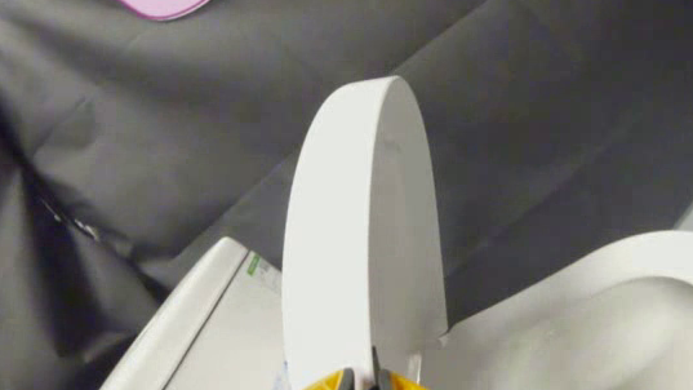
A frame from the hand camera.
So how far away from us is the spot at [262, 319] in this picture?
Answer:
approximately 42.2cm
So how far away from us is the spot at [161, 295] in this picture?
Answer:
approximately 64.2cm
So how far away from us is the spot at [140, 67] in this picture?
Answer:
approximately 60.6cm
